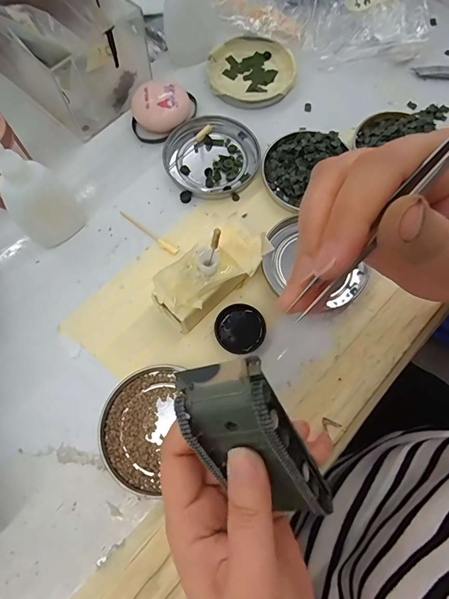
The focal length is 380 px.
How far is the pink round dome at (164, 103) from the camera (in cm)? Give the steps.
Edge pixels: (130, 107), (191, 107)
Actual span ≈ 5.2 cm
Span in pixels = 191 - 130 = 61 px
Distance = focal length * actual span / span in pixels = 380 * 5.2 / 61 = 32.4 cm
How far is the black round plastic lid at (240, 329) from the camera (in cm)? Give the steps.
Edge pixels: (213, 328), (266, 328)
Actual span ≈ 3.8 cm
Span in pixels = 266 - 213 = 53 px
Distance = focal length * actual span / span in pixels = 380 * 3.8 / 53 = 27.2 cm
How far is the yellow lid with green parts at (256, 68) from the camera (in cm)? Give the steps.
Edge pixels: (206, 71), (296, 71)
Actual span ≈ 8.3 cm
Span in pixels = 296 - 206 = 90 px
Distance = focal length * actual span / span in pixels = 380 * 8.3 / 90 = 35.0 cm
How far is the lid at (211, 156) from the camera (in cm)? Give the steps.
Edge pixels: (162, 156), (260, 156)
Actual span ≈ 8.3 cm
Span in pixels = 260 - 162 = 98 px
Distance = focal length * actual span / span in pixels = 380 * 8.3 / 98 = 32.2 cm
